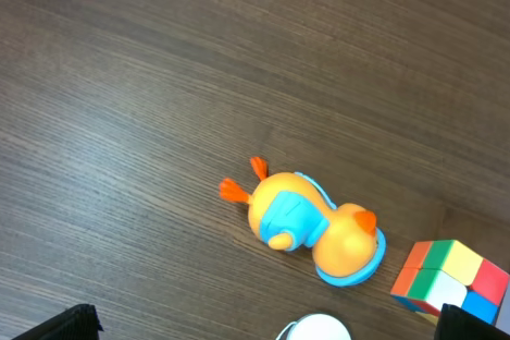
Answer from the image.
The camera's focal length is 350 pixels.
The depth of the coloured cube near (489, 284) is 0.24 metres.
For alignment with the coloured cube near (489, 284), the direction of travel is right.
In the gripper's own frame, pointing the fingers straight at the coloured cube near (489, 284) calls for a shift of 0.15 metres right and 0.09 metres down.
